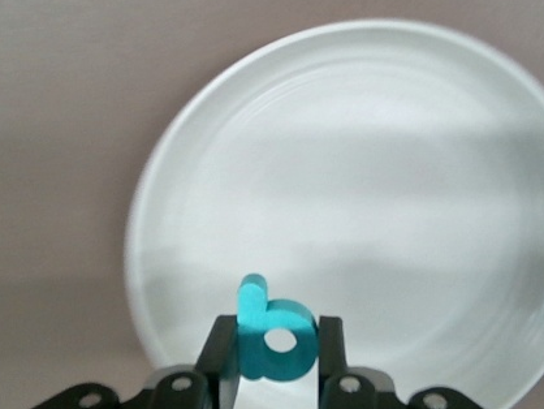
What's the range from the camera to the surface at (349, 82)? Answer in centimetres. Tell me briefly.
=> The surface at (349, 82) sits 20.7 centimetres from the camera.
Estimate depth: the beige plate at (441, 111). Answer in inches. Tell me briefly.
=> In this image, the depth of the beige plate at (441, 111) is roughly 8.3 inches.
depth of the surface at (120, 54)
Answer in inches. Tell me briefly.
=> The surface at (120, 54) lies at roughly 8.4 inches from the camera.
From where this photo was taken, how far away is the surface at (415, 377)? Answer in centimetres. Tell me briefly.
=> The distance from the camera to the surface at (415, 377) is 24.7 centimetres.
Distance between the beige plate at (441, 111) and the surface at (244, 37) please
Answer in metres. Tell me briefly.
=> Between the beige plate at (441, 111) and the surface at (244, 37), the distance is 0.091 metres.
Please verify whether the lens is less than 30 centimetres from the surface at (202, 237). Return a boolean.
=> true
